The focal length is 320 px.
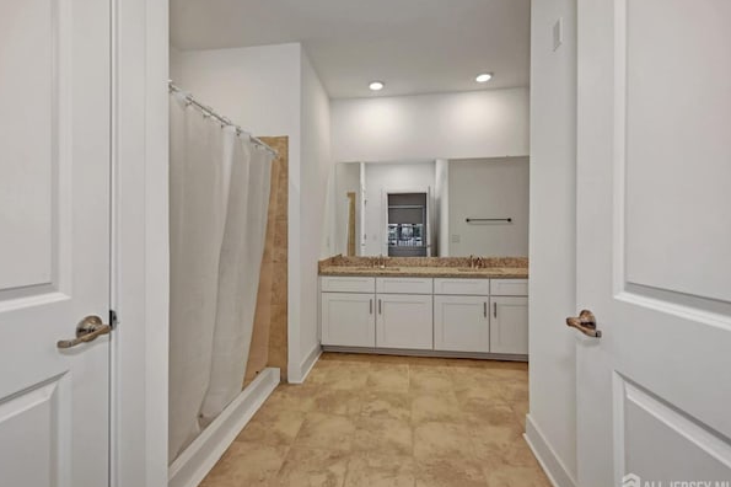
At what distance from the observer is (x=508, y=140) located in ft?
10.8

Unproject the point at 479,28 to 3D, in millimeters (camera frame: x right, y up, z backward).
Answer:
(827, 1555, -2366)

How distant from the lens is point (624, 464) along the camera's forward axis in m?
0.74

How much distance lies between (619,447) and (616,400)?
0.11 m

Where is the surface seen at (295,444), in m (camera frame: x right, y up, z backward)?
(-0.38, -1.09, -1.70)

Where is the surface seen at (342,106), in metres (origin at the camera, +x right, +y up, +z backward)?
(-0.26, 1.47, -3.46)

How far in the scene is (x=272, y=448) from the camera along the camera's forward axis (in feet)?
5.47

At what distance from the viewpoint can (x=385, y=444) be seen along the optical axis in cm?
172

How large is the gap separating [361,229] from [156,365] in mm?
2644

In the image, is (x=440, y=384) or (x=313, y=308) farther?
(x=313, y=308)

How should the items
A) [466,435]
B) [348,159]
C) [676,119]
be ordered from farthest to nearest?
[348,159], [466,435], [676,119]

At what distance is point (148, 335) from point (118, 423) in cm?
25

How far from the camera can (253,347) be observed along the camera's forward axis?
2374 millimetres

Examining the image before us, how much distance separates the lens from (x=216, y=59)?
258cm

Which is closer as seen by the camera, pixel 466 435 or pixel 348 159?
pixel 466 435

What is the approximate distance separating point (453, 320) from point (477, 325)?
21 cm

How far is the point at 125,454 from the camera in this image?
3.04 feet

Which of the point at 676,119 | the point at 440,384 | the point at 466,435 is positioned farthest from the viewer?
the point at 440,384

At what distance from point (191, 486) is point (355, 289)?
1909 mm

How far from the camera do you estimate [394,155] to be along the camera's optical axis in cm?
345

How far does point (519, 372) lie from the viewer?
8.91 ft

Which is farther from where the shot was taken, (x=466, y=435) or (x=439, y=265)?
(x=439, y=265)

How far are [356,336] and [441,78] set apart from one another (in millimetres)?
2574
